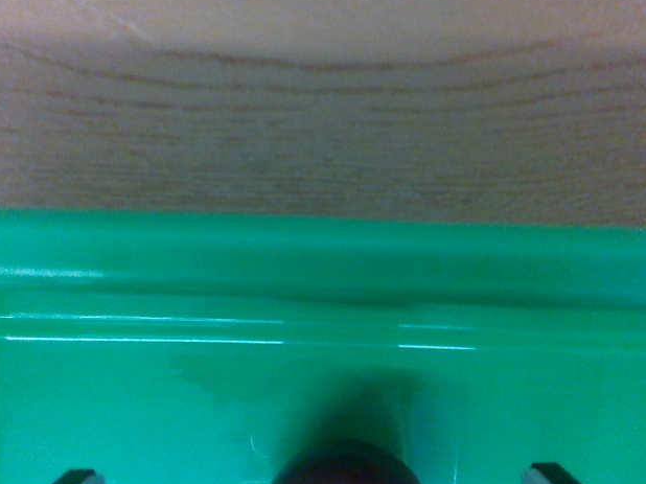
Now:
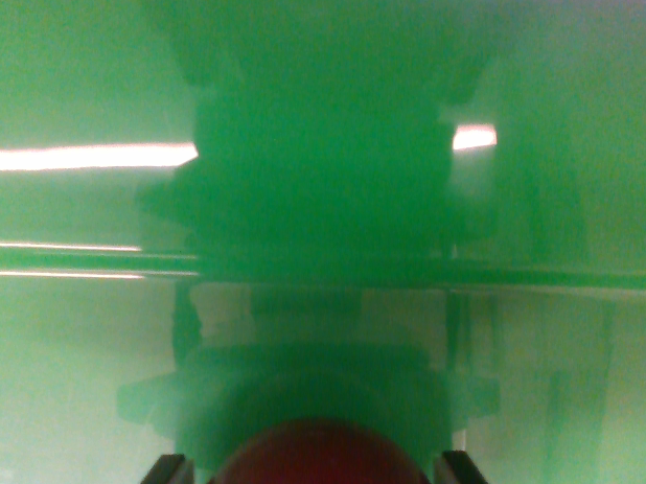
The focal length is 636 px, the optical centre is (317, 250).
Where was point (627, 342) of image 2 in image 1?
[546, 383]
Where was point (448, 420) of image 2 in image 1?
[422, 440]
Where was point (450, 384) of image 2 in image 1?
[422, 414]
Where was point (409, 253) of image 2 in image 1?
[392, 321]
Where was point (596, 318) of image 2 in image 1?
[524, 366]
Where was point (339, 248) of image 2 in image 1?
[343, 318]
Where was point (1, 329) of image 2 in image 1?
[109, 378]
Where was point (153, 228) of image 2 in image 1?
[214, 306]
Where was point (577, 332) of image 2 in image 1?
[511, 377]
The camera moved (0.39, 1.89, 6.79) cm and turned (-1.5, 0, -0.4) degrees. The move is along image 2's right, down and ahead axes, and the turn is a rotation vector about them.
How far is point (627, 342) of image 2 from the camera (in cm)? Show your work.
In image 1: (546, 383)
Lens distortion: small
With the camera's turn undone = (546, 383) rotated by (1.5, 0, 0.4) degrees = (544, 367)
Shift in x = 544 - 627 = -83 px
Pixels from centre = 544 - 317 = 227 px
Depth = (focal length * move right - pixels from centre * move ahead) / shift = (636 * 0.39 - 227 * 6.79) / (-83) = (248.04 - 1541.33) / (-83) = -1293.29 / (-83) = 15.6 cm
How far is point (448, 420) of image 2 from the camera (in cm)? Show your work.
In image 1: (422, 440)
Lens distortion: small
With the camera's turn undone = (422, 440) rotated by (1.5, 0, 0.4) degrees = (420, 423)
Shift in x = 420 - 448 = -28 px
Pixels from centre = 420 - 317 = 103 px
Depth = (focal length * move right - pixels from centre * move ahead) / shift = (636 * 0.39 - 103 * 6.79) / (-28) = (248.04 - 699.37) / (-28) = -451.33 / (-28) = 16.1 cm
